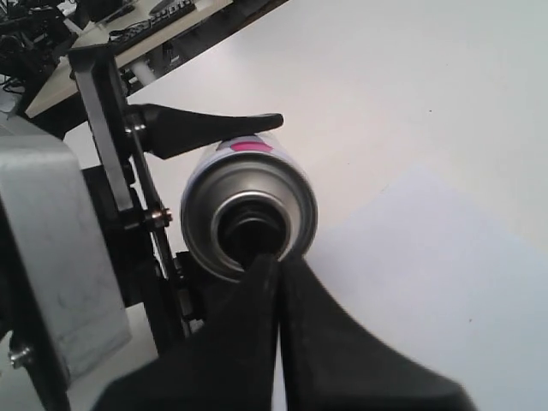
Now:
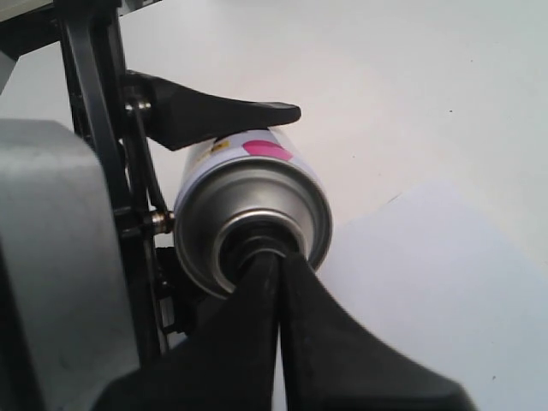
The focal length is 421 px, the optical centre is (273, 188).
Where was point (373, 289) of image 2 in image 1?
[366, 269]
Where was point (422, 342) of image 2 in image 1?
[408, 302]
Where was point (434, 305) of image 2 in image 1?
[416, 272]
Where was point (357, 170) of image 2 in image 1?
[350, 177]
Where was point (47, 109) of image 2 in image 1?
hidden
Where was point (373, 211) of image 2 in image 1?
[364, 207]
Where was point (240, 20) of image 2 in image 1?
[245, 72]
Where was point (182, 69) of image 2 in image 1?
hidden
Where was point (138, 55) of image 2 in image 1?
hidden
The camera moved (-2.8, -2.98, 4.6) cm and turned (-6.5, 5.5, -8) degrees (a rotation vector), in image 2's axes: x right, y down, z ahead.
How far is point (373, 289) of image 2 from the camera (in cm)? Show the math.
In image 1: (366, 269)
Lens distortion: small
Corrected for the turn = (366, 269) rotated by (6.5, -5.5, 8) degrees = (315, 229)
Shift in y = 229 - 289 = -60 px
Pixels from centre = 229 - 188 = 41 px
Depth = (focal length * move down - pixels from centre * move ahead) / shift = (421 * (-2.98) - 41 * 4.6) / (-60) = (-1254.58 - 188.6) / (-60) = -1443.18 / (-60) = 24.1 cm
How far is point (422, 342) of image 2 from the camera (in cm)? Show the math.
In image 1: (408, 302)
Lens distortion: small
Corrected for the turn = (408, 302) rotated by (6.5, -5.5, 8) degrees = (349, 264)
Shift in y = 264 - 342 = -78 px
Pixels from centre = 264 - 188 = 76 px
Depth = (focal length * move down - pixels from centre * move ahead) / shift = (421 * (-2.98) - 76 * 4.6) / (-78) = (-1254.58 - 349.6) / (-78) = -1604.18 / (-78) = 20.6 cm
